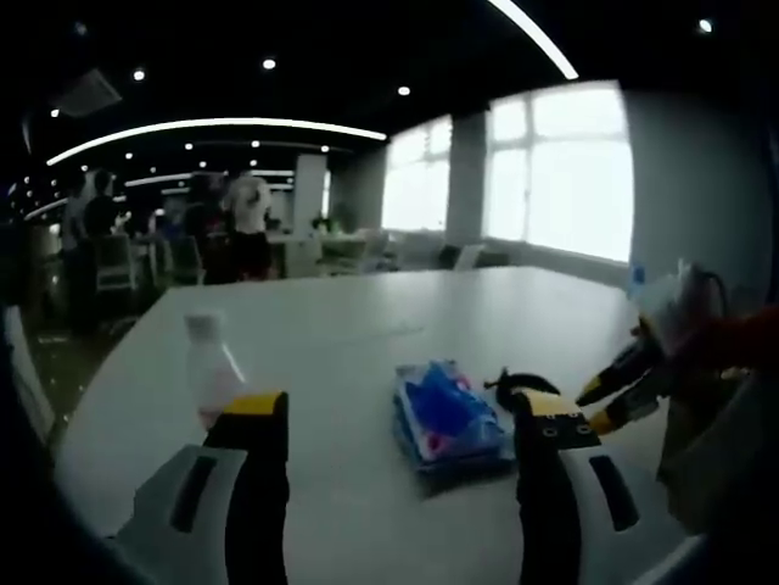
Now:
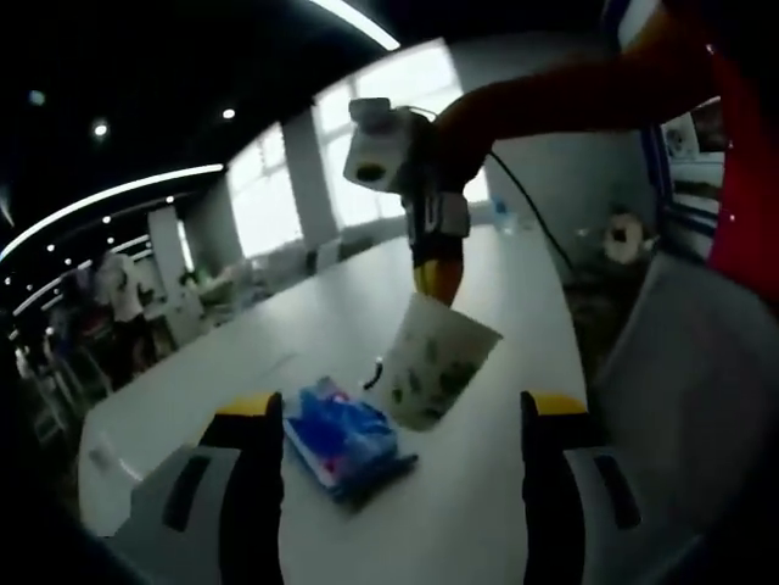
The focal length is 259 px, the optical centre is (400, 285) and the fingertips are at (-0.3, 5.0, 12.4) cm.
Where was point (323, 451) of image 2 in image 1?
[431, 425]
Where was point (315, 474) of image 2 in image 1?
[416, 443]
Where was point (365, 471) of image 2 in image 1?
[467, 457]
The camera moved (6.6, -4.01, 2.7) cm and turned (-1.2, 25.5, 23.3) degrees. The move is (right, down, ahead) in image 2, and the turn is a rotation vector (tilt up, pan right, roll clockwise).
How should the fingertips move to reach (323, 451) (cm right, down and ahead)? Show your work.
In image 1: (431, 425)
Lens distortion: too large to triangulate
Depth by eye ≈ 23.6 cm
Right of the camera ≈ -8.6 cm
Down from the camera ≈ 18.5 cm
Offset = (right, down, depth) - fingertips = (-8.6, 18.5, 23.6) - (-0.3, 5.0, 12.4) = (-8.3, 13.5, 11.2) cm
Would closing now pinch that exact spot? no
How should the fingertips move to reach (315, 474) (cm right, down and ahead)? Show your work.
In image 1: (416, 443)
Lens distortion: too large to triangulate
Depth by eye ≈ 21.3 cm
Right of the camera ≈ -9.1 cm
Down from the camera ≈ 20.4 cm
Offset = (right, down, depth) - fingertips = (-9.1, 20.4, 21.3) - (-0.3, 5.0, 12.4) = (-8.8, 15.4, 8.9) cm
Would closing now pinch that exact spot? no
